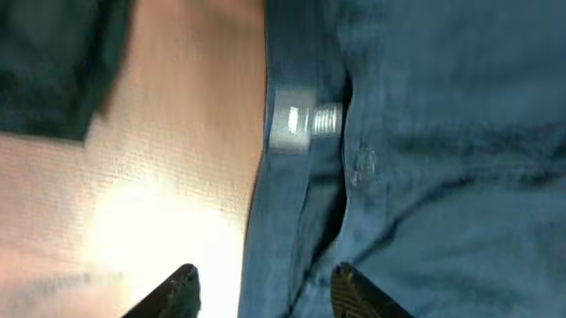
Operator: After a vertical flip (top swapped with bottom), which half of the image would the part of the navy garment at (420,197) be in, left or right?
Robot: right
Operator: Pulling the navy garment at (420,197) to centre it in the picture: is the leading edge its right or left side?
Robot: left
